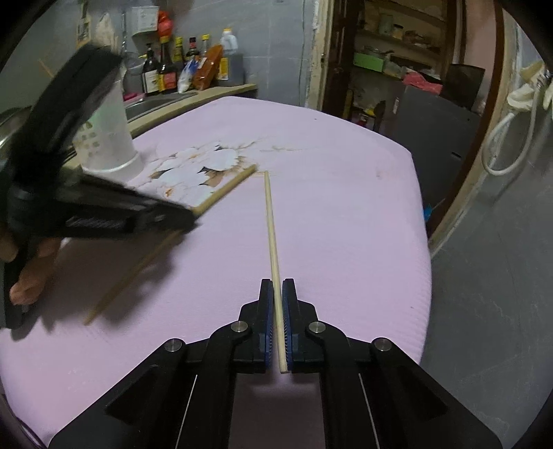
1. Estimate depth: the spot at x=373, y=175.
approx. 24.3 centimeters
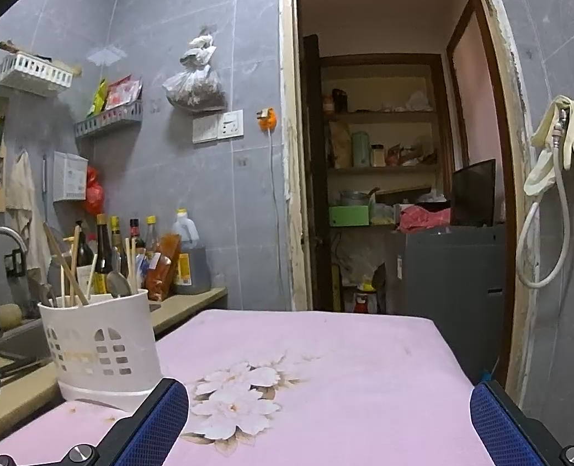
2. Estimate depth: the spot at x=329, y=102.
approx. 220.6 centimeters
